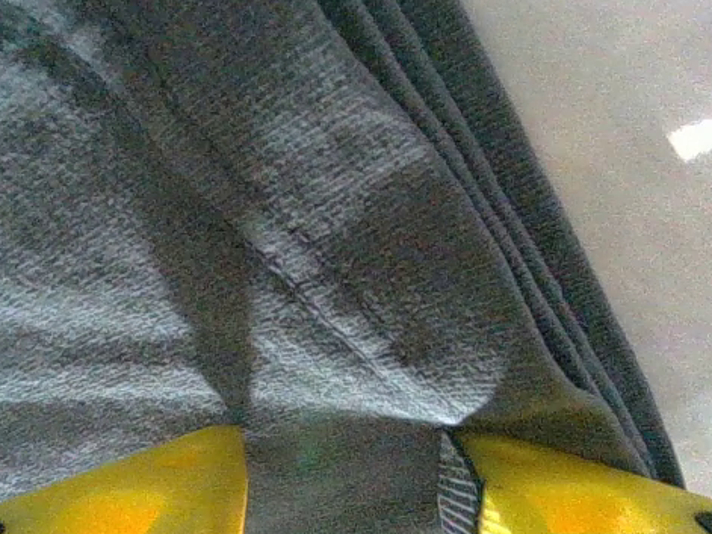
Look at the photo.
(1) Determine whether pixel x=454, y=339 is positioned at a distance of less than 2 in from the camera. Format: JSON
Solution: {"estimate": false}
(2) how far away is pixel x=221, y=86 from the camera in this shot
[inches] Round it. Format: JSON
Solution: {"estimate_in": 2}
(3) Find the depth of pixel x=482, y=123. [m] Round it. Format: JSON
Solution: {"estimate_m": 0.06}
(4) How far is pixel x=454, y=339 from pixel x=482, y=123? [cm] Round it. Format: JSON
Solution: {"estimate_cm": 3}
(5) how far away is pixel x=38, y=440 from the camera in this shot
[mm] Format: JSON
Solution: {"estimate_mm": 91}
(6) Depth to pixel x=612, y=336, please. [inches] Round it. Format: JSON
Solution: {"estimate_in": 3}
